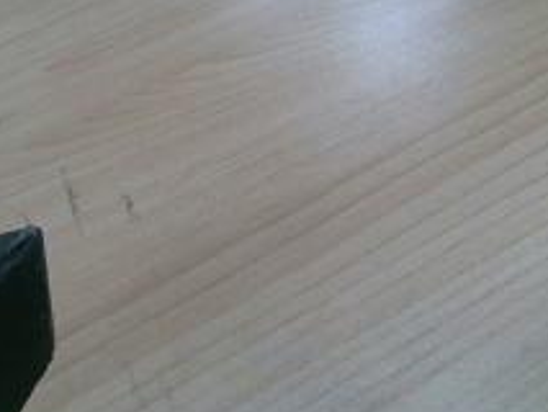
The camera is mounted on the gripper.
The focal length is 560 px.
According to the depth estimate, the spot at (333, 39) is 0.267 m from the camera.
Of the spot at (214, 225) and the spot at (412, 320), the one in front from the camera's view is the spot at (412, 320).
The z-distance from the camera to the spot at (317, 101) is 0.241 m.
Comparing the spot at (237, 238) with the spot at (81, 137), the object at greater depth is the spot at (81, 137).
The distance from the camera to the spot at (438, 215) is 0.195 m.
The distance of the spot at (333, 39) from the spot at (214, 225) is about 0.116 m.
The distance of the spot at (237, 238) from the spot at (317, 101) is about 0.075 m.
